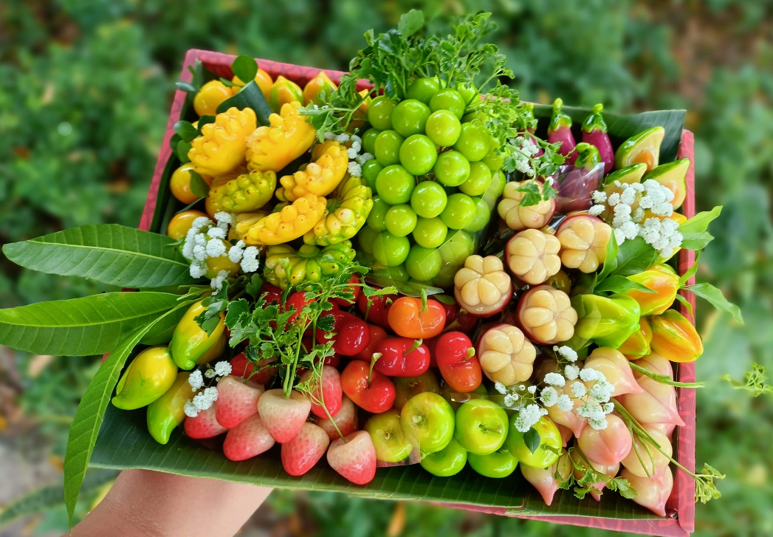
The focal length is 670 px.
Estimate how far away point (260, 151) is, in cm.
34.6
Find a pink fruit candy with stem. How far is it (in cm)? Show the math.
Pixel: (653, 394)
Opposite edges: (650, 354), (655, 422)
Apparent span = sqrt((655 - 650)^2 + (422 - 354)^2) = 68 px
Actual span ≈ 3.6 cm
Distance from the camera = focal length * actual span / apparent span = 670 * 3.6 / 68 = 35.5 cm
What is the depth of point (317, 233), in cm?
34.5
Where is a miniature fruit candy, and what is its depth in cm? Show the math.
Pixel: (306, 263)
Opposite edges: (263, 270), (355, 254)
Apparent span = sqrt((355 - 263)^2 + (270 - 254)^2) = 93 px
Actual span ≈ 4.9 cm
Distance from the camera = focal length * actual span / apparent span = 670 * 4.9 / 93 = 35.3 cm
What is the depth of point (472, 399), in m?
0.36
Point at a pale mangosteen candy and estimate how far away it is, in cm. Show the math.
Pixel: (546, 315)
Opposite edges: (525, 292), (569, 338)
Apparent span = sqrt((569 - 525)^2 + (338 - 292)^2) = 64 px
Actual span ≈ 3.3 cm
Distance from the camera = focal length * actual span / apparent span = 670 * 3.3 / 64 = 34.5 cm
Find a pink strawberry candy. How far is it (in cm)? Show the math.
Pixel: (354, 457)
Opposite edges: (343, 438), (366, 482)
Apparent span = sqrt((366 - 343)^2 + (482 - 438)^2) = 50 px
Actual span ≈ 2.6 cm
Distance from the camera = focal length * actual span / apparent span = 670 * 2.6 / 50 = 34.8 cm
